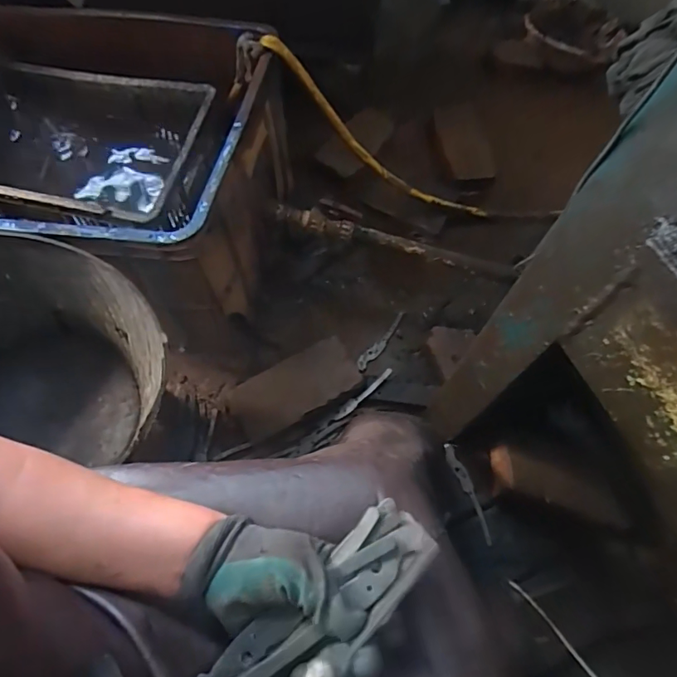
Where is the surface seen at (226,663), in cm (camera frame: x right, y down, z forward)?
(-7.8, 22.7, 33.8)

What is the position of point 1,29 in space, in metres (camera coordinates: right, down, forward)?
(-0.789, -0.722, 1.155)

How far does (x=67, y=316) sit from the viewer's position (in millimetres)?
769

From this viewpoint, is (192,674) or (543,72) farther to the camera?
(543,72)

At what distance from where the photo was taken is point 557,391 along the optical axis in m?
0.992

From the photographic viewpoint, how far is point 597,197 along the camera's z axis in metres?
0.405

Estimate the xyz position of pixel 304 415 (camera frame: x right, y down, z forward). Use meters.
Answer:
(-0.061, 0.140, 0.885)

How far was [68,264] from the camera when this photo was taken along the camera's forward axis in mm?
697

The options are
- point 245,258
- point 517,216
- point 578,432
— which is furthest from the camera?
point 517,216

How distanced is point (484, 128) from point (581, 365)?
1300mm

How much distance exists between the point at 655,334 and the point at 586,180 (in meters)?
0.139

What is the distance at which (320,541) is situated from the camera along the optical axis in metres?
0.378

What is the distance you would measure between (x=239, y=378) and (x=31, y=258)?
1.329 feet

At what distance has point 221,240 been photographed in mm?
758

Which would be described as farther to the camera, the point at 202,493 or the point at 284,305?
the point at 284,305

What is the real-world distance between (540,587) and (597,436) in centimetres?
38.4

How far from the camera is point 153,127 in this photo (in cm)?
102.2

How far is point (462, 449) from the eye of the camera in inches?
34.79

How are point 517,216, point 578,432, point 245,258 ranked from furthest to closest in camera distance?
point 517,216, point 578,432, point 245,258

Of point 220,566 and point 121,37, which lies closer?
point 220,566

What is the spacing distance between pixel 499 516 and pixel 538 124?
1265 mm

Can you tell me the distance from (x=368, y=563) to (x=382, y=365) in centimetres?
66.3

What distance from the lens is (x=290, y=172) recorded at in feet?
4.081
